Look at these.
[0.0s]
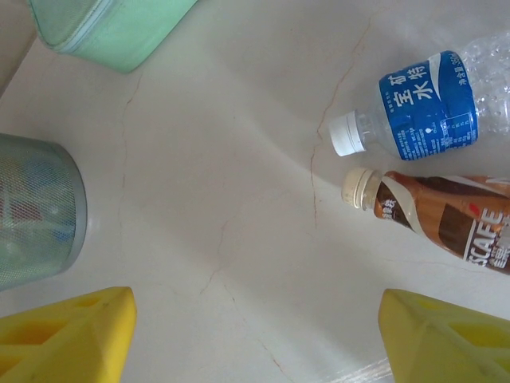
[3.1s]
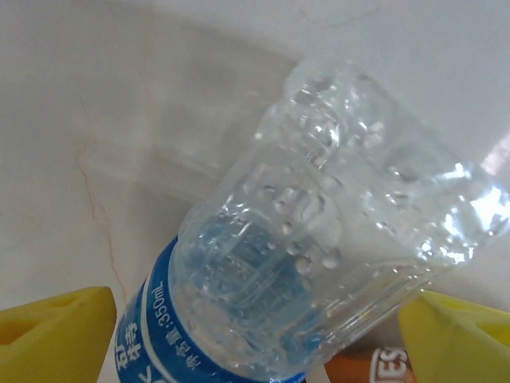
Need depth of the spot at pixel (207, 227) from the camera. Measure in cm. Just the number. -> 9.6
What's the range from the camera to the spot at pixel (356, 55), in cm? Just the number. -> 10.0
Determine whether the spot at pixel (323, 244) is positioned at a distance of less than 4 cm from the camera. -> no
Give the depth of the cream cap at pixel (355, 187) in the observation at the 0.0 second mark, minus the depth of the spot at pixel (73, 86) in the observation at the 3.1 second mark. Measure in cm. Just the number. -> 10.9
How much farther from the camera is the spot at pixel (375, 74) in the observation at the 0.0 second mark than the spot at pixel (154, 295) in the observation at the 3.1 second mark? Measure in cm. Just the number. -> 16.3
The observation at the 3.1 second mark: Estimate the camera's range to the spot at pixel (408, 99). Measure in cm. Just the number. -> 10.1
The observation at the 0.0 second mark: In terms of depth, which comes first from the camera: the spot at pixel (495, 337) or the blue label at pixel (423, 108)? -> spot at pixel (495, 337)
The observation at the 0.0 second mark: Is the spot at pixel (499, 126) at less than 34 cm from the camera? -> yes
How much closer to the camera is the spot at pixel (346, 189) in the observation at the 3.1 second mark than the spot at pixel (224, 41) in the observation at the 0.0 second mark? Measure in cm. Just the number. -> 23.2
